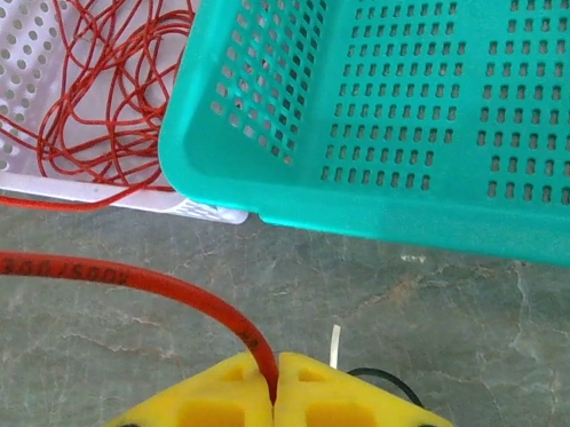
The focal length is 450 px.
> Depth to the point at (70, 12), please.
About 411 mm
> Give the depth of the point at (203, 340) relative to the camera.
About 291 mm
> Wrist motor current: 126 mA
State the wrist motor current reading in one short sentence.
The wrist motor current is 126 mA.
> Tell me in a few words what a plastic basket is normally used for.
Holding and organising items
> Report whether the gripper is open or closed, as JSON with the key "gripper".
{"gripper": "closed"}
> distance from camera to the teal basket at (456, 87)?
About 278 mm
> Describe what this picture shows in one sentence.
A yellow gripper holds a thick red cable above a mottled grey surface, near a teal plastic basket and a pale basket containing tangled thin red cord.
